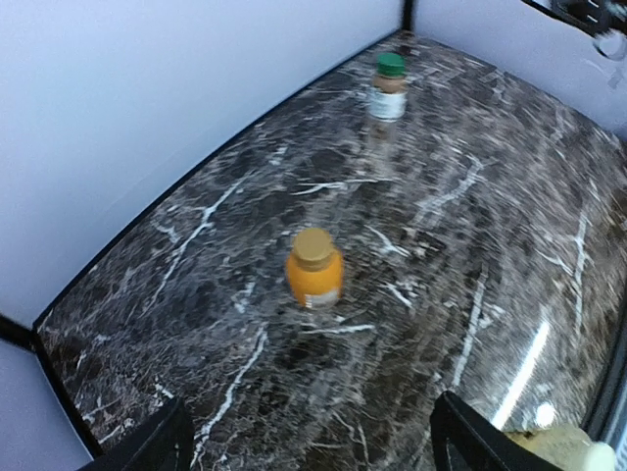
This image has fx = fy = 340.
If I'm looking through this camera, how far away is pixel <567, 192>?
I'd estimate 47.3 cm.
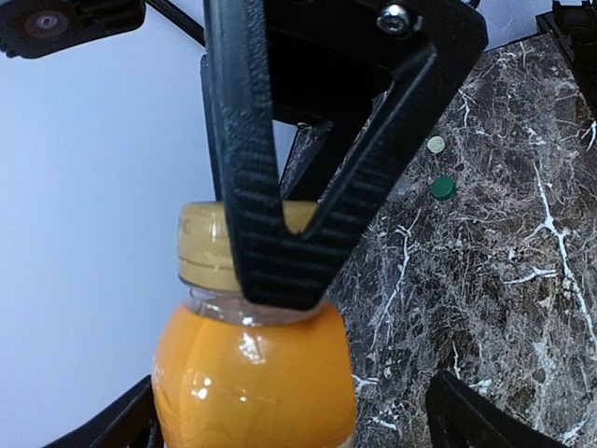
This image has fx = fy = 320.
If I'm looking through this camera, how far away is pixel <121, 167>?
I'd estimate 57.9 cm.
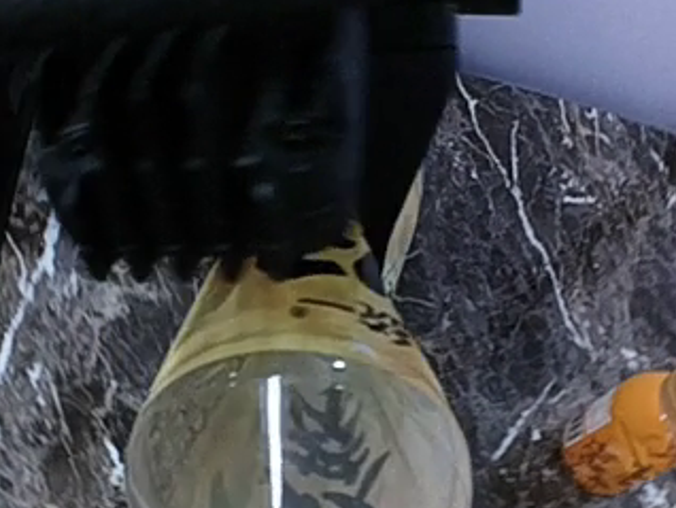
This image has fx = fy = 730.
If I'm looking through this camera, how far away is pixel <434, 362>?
I'd estimate 47.6 cm.
